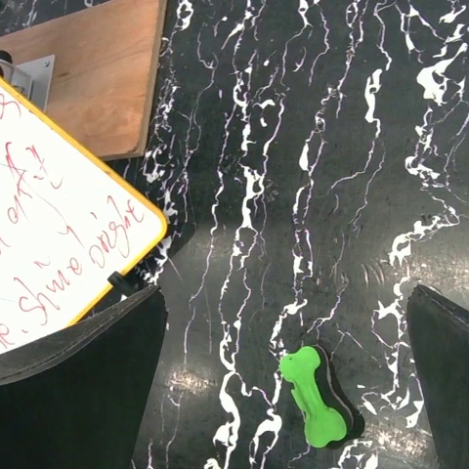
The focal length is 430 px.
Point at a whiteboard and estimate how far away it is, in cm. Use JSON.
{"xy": [12, 220], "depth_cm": 39.2}
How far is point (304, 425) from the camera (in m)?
0.329
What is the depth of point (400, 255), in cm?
34.7
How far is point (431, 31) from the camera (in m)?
0.376
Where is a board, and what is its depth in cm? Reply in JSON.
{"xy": [102, 39], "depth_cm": 53.9}
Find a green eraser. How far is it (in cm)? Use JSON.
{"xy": [303, 365], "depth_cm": 33.8}
